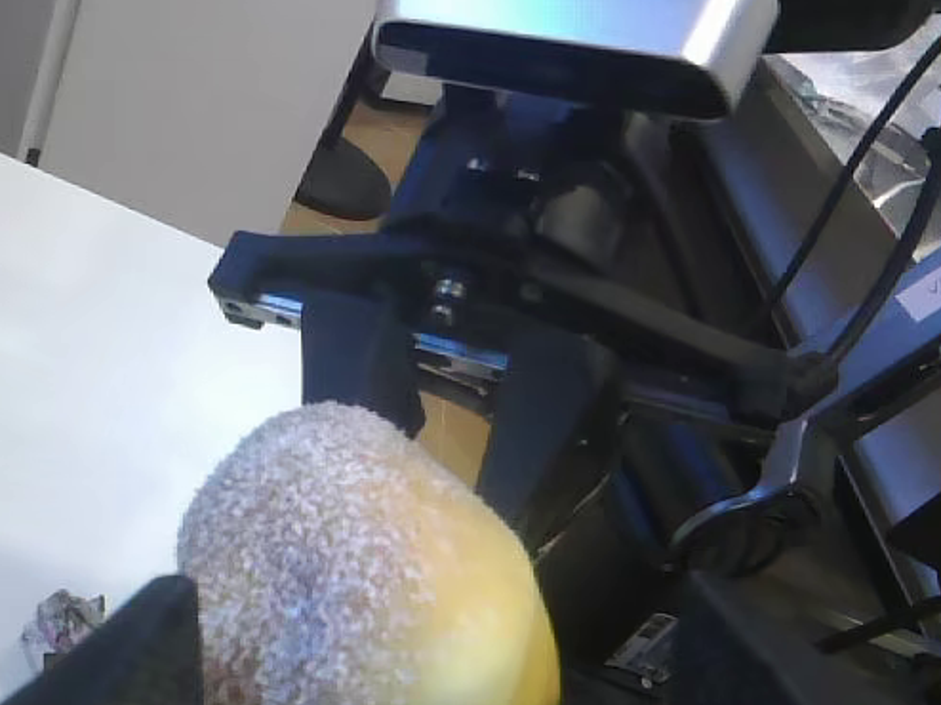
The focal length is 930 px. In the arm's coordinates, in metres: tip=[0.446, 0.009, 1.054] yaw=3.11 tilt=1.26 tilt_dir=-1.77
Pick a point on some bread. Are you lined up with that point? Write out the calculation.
Bread: pixel (385, 686)
Spot straight below the gripper: below the image
Offset right in the image: about -0.013 m
Offset up in the image: about -0.016 m (as if seen from straight overhead; perspective puts the point's pixel above the landing spot)
Image right, in the arm's axes = (cos(yaw), sin(yaw)) = (cos(3.11), sin(3.11)) = (-1.000, 0.032)
Image up, in the arm's axes = (-sin(yaw), cos(yaw)) = (-0.032, -1.000)
Move = offset right * image right + offset up * image up = -0.013 * (-1.000, 0.032) + (-0.016) * (-0.032, -1.000) = (0.014, 0.016) m
Goal = tip + move = (0.446, 0.009) + (0.014, 0.016) = (0.460, 0.025) m
Length of the move = sqrt(0.014^2 + 0.016^2) = 0.021 m
Lined up (within 0.02 m)? 0.021 >= 0.02, so no
